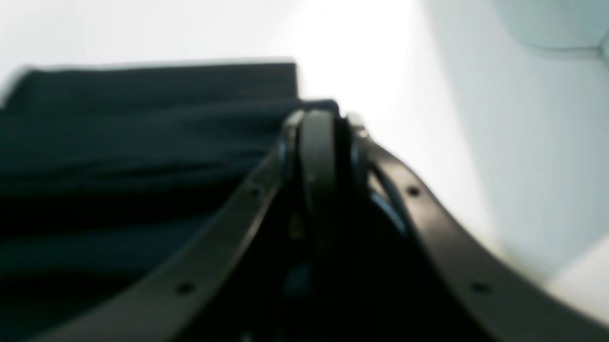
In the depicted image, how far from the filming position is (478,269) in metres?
0.058

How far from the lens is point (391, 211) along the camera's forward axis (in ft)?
0.266

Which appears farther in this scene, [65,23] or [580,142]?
[65,23]

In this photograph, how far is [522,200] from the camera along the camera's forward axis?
8.25 inches

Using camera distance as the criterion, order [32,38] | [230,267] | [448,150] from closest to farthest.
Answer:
[230,267], [448,150], [32,38]

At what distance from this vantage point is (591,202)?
20.8 cm

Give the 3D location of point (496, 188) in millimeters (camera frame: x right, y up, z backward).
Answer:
(121, -11, -215)

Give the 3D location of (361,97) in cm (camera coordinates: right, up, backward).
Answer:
(4.3, 5.5, -26.2)

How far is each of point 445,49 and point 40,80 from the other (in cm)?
30.0

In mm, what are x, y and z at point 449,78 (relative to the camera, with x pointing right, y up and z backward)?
(116, 74, -274)

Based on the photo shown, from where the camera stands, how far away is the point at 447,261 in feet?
0.197

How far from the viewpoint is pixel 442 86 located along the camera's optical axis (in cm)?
26.9

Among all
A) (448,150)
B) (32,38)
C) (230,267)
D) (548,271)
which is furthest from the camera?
(32,38)

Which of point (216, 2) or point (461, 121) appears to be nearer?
point (461, 121)

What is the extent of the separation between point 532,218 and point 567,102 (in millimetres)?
120

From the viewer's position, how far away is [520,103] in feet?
0.844

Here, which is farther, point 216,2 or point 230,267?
point 216,2

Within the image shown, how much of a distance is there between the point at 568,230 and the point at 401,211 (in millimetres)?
183

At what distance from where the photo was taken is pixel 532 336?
0.044m

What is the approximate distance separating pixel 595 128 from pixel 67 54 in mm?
408

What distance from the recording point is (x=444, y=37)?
30.4cm

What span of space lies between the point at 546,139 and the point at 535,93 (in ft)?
0.160

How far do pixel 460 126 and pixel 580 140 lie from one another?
87 millimetres
